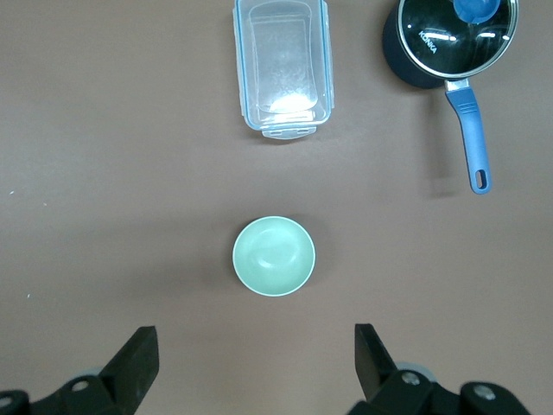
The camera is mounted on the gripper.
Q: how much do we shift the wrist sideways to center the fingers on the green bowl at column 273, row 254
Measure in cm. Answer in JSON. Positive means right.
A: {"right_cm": 0.6}
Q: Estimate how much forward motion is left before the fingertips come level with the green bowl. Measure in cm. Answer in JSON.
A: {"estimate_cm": 42.5}
